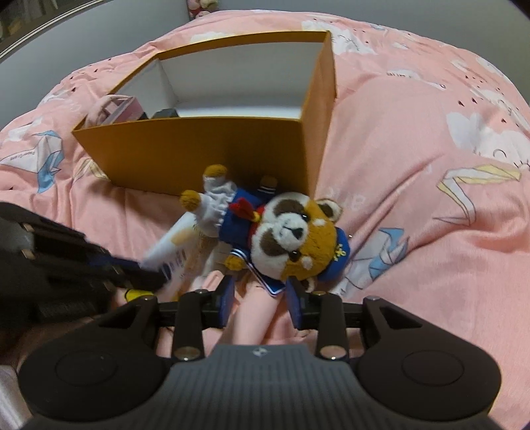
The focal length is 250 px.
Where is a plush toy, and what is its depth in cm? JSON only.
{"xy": [284, 235], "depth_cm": 17.0}
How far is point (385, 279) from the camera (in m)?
0.149
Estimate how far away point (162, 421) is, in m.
0.033
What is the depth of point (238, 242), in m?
0.190
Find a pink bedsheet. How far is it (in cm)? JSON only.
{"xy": [426, 166], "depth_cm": 20.0}
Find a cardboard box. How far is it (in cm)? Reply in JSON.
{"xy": [252, 100], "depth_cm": 36.8}
